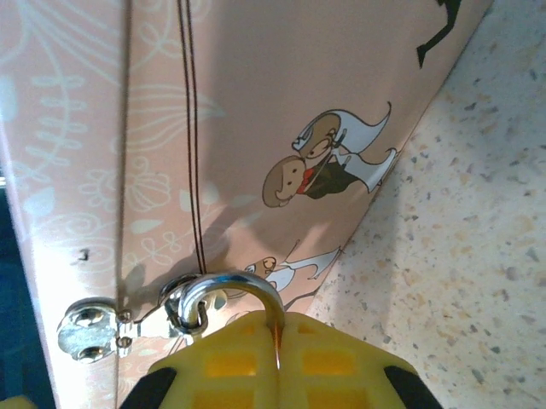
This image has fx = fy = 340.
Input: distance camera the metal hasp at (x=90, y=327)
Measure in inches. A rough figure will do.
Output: 3 in
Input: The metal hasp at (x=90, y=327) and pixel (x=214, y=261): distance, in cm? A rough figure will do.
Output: 3 cm
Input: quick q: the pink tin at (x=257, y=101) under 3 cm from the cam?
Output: no
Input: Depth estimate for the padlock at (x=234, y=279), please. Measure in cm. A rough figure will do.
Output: 7 cm
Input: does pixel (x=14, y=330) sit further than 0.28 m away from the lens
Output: yes
